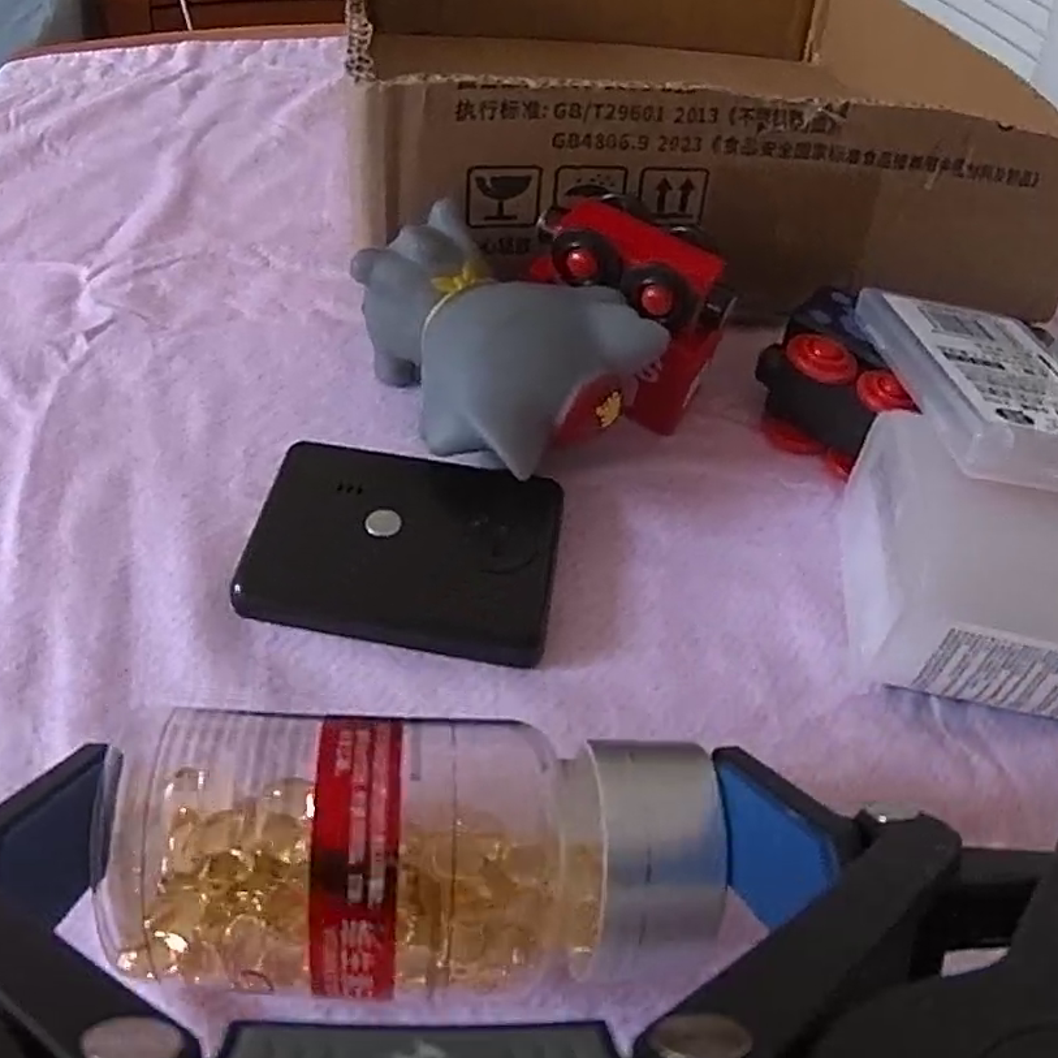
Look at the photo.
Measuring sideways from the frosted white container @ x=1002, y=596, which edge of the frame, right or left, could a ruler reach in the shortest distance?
Right.
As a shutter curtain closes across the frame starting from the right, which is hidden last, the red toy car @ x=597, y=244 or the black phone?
The black phone.
